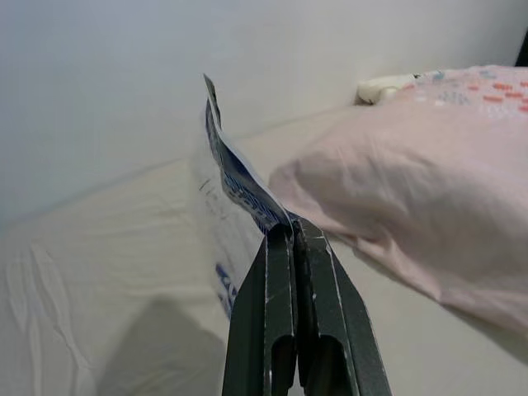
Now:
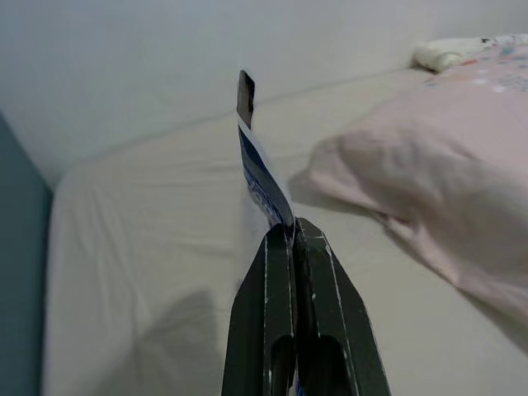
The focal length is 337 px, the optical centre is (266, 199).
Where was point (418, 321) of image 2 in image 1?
[407, 346]
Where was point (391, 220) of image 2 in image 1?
[360, 241]
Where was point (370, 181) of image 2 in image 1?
[333, 202]
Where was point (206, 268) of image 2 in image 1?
[162, 321]
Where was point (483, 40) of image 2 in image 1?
[415, 76]
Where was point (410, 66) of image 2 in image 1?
[354, 103]
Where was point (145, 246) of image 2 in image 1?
[89, 305]
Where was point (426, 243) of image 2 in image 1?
[399, 260]
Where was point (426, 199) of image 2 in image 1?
[392, 212]
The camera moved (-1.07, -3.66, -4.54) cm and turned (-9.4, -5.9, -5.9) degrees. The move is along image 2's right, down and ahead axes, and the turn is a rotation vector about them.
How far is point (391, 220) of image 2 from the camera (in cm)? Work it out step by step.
Match in image 1: (360, 241)
Lens distortion: small
With the camera's turn undone = (360, 241) rotated by (9.4, 5.9, 5.9) degrees = (395, 198)
Parallax in y = 198 - 220 = -22 px
Pixels from centre = 198 - 199 = -1 px
Depth = (focal length · move down - pixels from centre · move ahead) / parallax = (337 · (-3.66) - (-1) · (-4.54)) / (-22) = (-1233.42 - 4.54) / (-22) = -1237.96 / (-22) = 56.3 cm
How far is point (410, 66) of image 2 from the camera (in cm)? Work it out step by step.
Match in image 1: (354, 103)
Lens distortion: small
With the camera's turn undone = (354, 103) rotated by (9.4, 5.9, 5.9) degrees = (413, 48)
Parallax in y = 48 - 66 = -18 px
Pixels from centre = 48 - 199 = -151 px
Depth = (focal length · move down - pixels from centre · move ahead) / parallax = (337 · (-3.66) - (-151) · (-4.54)) / (-18) = (-1233.42 - 685.54) / (-18) = -1918.96 / (-18) = 106.6 cm
